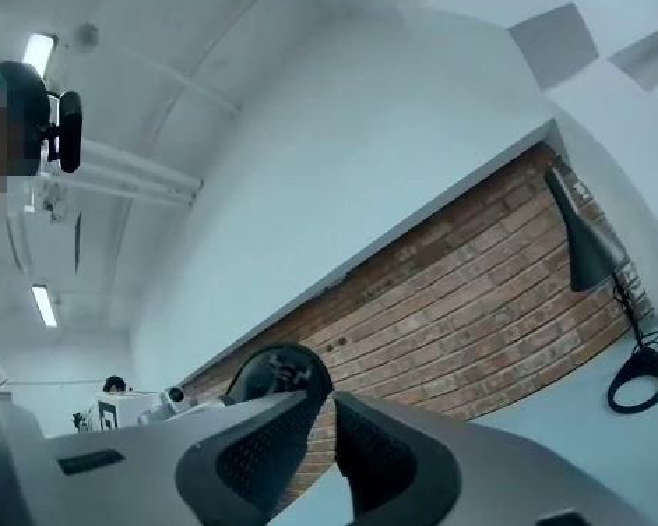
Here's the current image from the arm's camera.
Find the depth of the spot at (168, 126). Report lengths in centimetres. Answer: 136.3 centimetres
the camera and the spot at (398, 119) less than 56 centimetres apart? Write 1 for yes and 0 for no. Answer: 0
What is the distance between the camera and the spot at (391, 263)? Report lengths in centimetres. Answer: 76.7 centimetres
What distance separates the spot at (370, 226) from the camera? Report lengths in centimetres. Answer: 71.6 centimetres
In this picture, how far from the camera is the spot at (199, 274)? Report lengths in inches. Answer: 52.6 inches
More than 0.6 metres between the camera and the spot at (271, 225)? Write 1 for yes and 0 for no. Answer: 1
